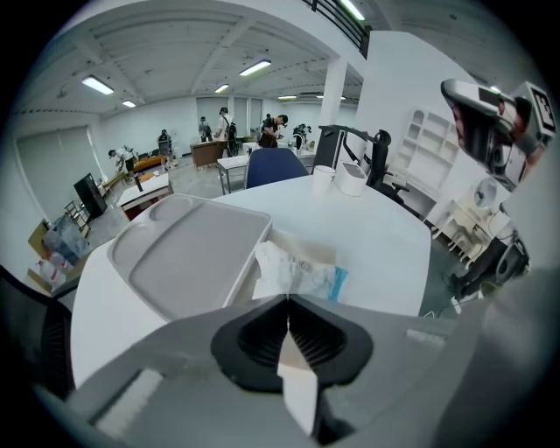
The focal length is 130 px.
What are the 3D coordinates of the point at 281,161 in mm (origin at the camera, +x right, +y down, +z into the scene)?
(-12, -415, 759)

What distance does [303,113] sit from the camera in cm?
465.1

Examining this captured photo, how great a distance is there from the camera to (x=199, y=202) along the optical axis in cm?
22.8

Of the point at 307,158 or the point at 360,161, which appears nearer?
the point at 360,161

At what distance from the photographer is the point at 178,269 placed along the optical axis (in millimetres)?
131

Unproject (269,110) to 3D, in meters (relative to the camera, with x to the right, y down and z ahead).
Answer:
(-0.637, -5.294, 4.733)

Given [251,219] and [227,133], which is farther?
[227,133]

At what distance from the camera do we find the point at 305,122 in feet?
15.866

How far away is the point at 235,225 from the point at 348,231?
0.291 metres

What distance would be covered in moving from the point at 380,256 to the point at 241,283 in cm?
32.3

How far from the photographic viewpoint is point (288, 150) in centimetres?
77.6

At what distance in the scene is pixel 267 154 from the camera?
0.717 meters

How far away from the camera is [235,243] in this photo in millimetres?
170

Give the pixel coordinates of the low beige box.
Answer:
[309,247]

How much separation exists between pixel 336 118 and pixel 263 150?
219.6cm

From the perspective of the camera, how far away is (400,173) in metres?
1.693

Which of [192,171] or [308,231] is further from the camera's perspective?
[192,171]

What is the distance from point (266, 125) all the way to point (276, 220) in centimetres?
256.9
